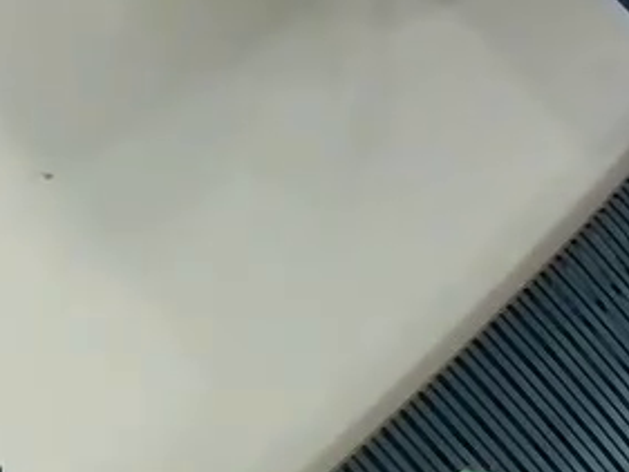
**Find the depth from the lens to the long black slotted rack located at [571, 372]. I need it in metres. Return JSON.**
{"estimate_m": 0.49}

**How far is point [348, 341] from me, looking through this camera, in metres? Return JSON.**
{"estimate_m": 0.50}

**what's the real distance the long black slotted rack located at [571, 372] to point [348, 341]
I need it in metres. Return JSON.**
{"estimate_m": 0.15}

